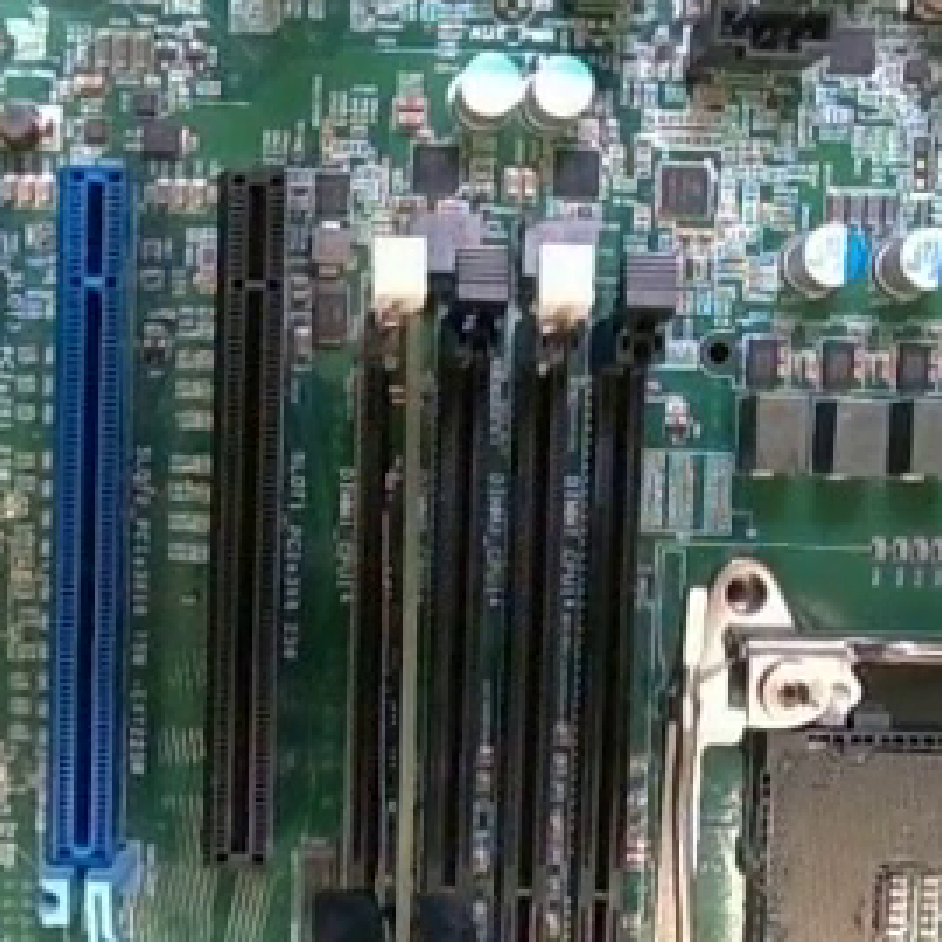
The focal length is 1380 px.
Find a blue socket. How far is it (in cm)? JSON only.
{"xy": [89, 509], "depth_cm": 17.6}
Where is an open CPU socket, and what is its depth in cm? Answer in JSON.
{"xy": [936, 915], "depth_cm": 18.8}
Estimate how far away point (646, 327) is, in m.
0.170
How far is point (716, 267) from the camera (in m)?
0.184
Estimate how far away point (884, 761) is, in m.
0.187
